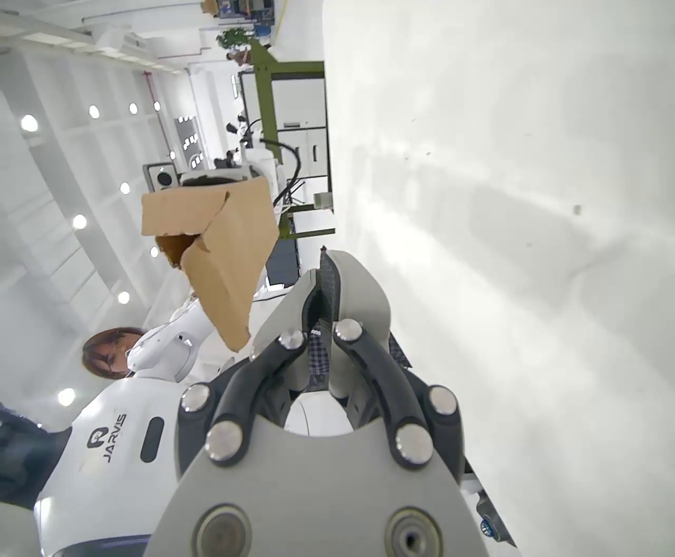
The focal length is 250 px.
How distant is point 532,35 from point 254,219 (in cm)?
24.4

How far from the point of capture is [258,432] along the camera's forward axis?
0.060 metres

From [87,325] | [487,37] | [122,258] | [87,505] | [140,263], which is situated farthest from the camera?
[140,263]

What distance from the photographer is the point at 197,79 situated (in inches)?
197.06

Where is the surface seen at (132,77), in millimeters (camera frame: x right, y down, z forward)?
(-4141, -3819, 4769)

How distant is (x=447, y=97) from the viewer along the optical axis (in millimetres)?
234

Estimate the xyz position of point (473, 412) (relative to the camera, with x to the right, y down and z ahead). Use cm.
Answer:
(16.4, 17.5, 28.3)

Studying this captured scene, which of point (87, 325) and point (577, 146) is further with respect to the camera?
point (87, 325)

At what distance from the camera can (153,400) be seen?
0.418m

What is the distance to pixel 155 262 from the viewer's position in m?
5.122

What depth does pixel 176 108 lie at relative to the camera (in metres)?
5.504

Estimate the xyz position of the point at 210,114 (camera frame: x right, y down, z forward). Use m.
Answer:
(-2.743, -3.301, 5.420)

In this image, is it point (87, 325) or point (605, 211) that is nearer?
point (605, 211)

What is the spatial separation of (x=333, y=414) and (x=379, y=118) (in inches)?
21.44

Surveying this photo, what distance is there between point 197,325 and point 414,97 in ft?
2.065

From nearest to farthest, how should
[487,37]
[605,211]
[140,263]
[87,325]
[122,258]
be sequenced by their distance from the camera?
[605,211]
[487,37]
[87,325]
[122,258]
[140,263]

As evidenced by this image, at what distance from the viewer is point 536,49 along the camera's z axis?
5.71 inches

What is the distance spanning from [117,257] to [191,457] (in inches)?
215.61

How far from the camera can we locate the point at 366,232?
1.767ft

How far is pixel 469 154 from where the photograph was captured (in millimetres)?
222

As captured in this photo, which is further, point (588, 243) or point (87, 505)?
point (87, 505)

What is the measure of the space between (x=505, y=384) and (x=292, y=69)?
96.0 cm

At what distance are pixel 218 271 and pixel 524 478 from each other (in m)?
0.336
